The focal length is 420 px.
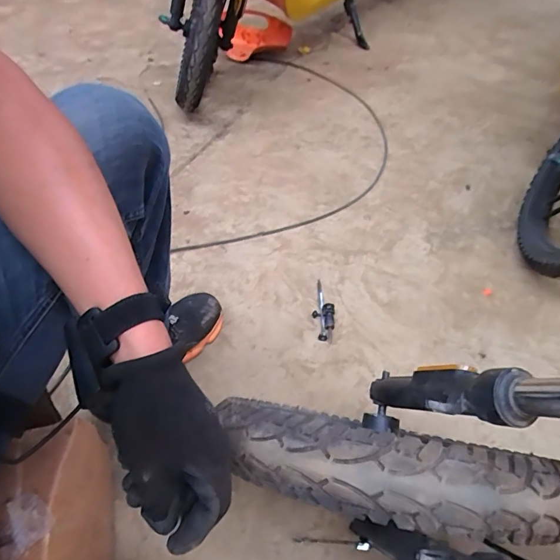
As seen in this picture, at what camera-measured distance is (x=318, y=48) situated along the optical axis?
1541mm

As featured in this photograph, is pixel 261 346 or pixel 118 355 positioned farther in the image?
pixel 261 346

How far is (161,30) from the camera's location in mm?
1550

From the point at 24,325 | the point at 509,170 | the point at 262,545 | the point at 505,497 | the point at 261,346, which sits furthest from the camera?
the point at 509,170

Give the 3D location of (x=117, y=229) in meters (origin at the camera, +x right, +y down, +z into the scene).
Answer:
(-0.118, -0.036, 0.307)

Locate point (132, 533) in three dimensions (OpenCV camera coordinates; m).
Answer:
(-0.204, 0.352, 0.565)

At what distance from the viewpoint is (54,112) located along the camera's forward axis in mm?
306

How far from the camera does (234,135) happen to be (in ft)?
3.98

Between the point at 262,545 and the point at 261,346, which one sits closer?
the point at 262,545

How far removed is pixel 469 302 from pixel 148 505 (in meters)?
0.73

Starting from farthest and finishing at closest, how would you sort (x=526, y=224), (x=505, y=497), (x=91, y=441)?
(x=526, y=224)
(x=91, y=441)
(x=505, y=497)

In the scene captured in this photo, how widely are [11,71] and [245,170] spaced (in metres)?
0.81

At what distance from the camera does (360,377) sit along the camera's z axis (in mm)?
719

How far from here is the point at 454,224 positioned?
3.054 feet

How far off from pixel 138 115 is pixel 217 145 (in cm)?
80.4

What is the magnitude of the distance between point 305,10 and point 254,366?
3.455 ft

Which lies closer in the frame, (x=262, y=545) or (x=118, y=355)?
(x=118, y=355)

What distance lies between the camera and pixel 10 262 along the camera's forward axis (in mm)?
355

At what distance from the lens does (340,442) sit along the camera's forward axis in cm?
30.4

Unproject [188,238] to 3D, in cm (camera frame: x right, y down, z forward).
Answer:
(-20.4, -9.2, 93.7)

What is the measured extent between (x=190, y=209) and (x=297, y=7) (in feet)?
2.36

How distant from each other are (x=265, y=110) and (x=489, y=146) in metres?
0.66

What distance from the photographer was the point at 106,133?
36.4 centimetres
